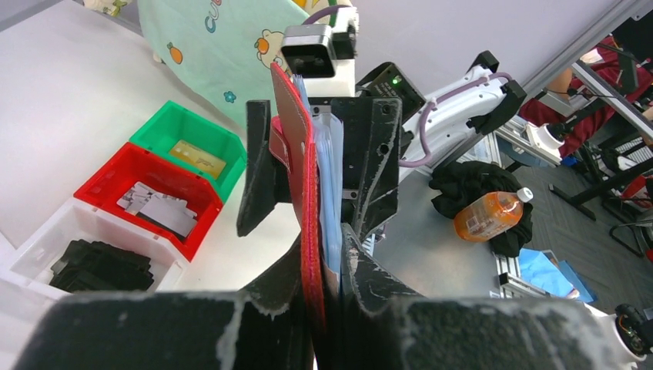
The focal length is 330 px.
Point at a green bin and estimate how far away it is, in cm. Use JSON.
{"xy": [175, 125], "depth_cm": 63.6}
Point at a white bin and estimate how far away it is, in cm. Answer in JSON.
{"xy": [78, 221], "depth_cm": 47.7}
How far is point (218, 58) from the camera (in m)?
0.608
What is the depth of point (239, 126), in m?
0.758
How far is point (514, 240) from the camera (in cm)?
92.3
